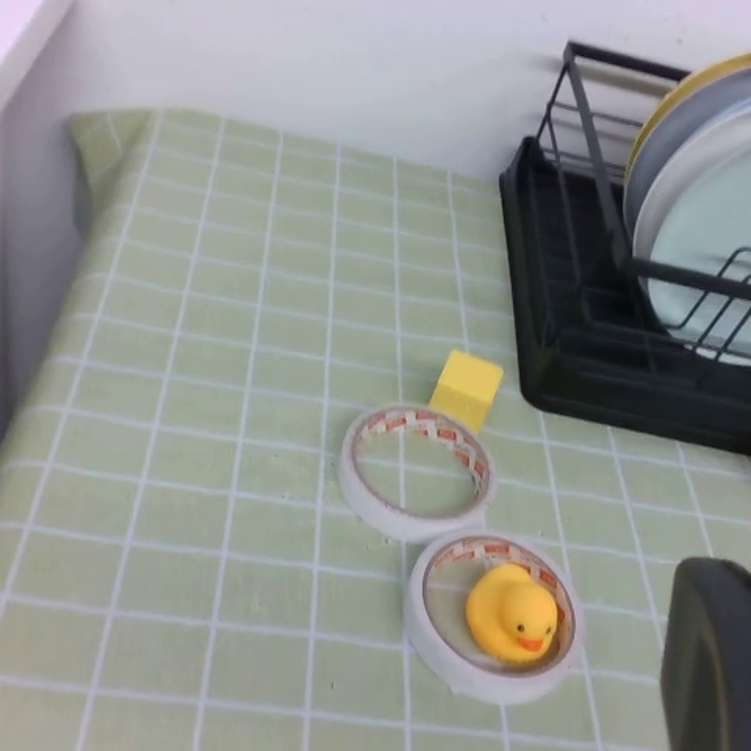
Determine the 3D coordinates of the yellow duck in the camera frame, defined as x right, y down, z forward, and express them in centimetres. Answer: [6.6, 11.1, 47.2]
